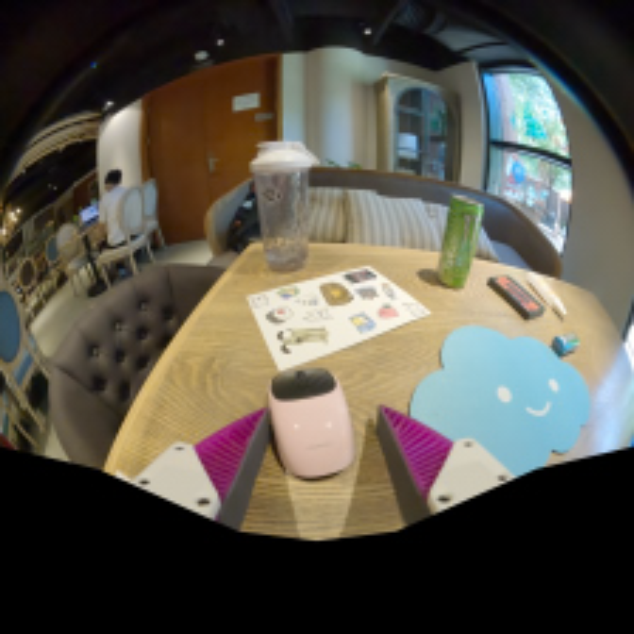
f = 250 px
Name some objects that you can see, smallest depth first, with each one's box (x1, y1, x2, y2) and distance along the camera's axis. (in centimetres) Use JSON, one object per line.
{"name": "clear plastic shaker bottle", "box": [249, 142, 320, 272], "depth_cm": 29.9}
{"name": "white sticker sheet", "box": [246, 266, 430, 371], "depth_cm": 31.5}
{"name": "green beverage can", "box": [439, 195, 484, 289], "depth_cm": 32.4}
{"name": "gray sofa", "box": [204, 167, 560, 277], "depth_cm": 105.2}
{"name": "striped pillow", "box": [345, 190, 498, 260], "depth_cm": 106.4}
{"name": "striped pillow", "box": [309, 187, 345, 243], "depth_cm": 121.1}

